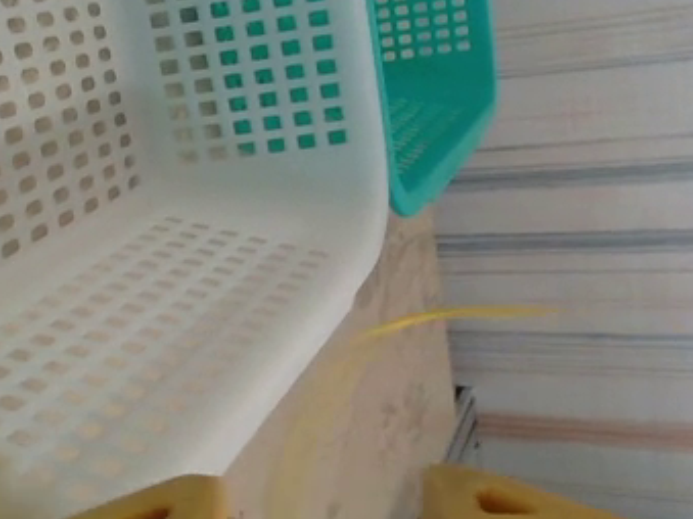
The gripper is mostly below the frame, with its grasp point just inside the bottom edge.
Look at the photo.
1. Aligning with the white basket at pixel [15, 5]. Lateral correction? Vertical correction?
left 11.1 centimeters, then up 1.1 centimeters
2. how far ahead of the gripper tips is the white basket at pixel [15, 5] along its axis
22.6 centimeters
